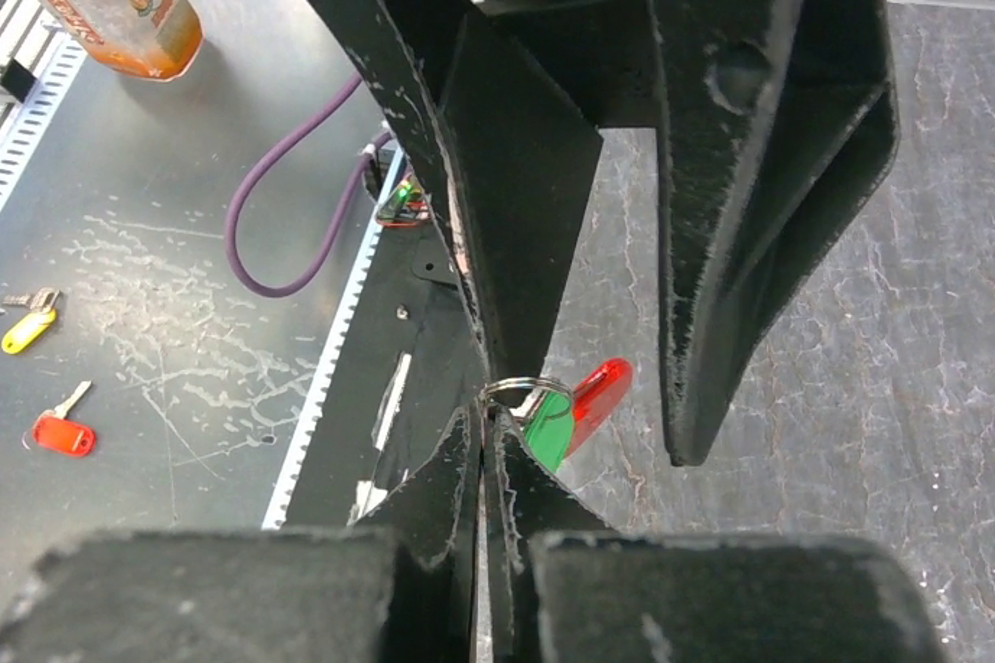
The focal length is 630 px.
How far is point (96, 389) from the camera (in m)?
0.476
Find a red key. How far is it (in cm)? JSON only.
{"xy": [58, 434], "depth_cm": 46.2}
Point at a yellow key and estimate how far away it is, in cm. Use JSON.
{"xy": [36, 321], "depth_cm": 49.6}
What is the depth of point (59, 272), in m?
0.515
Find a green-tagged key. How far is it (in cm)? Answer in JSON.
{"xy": [550, 426], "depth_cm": 17.0}
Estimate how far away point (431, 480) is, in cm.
9.7
